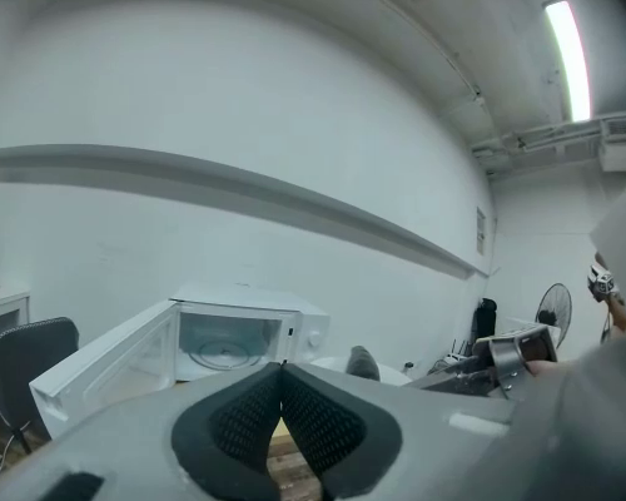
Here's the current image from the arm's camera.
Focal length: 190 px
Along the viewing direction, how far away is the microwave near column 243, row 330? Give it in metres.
0.687

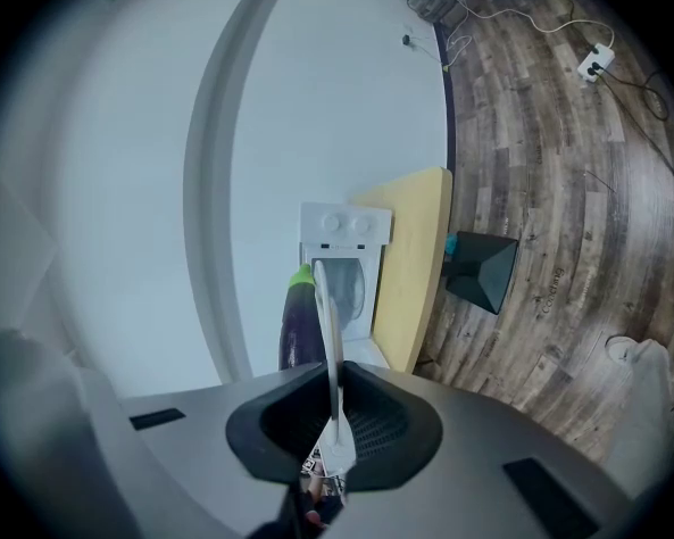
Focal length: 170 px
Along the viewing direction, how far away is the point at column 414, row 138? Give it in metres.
0.836

